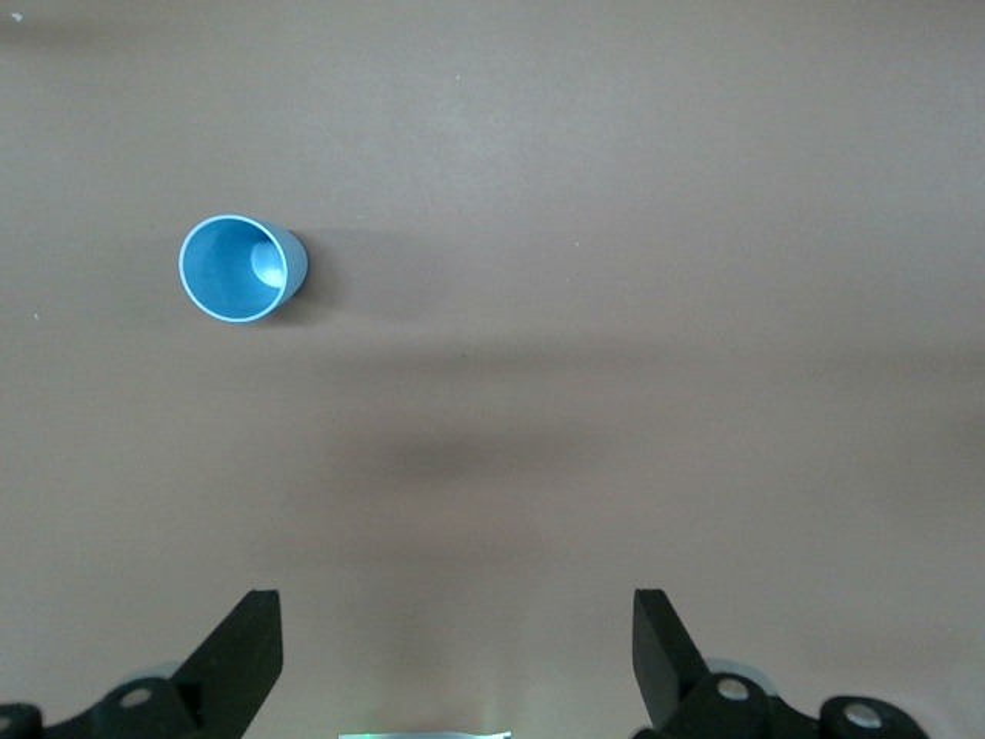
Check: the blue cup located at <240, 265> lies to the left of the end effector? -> Yes
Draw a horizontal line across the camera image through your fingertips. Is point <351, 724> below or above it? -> Below
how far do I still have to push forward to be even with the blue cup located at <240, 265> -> 0.364 m
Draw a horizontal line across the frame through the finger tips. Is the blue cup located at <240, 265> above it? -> Yes
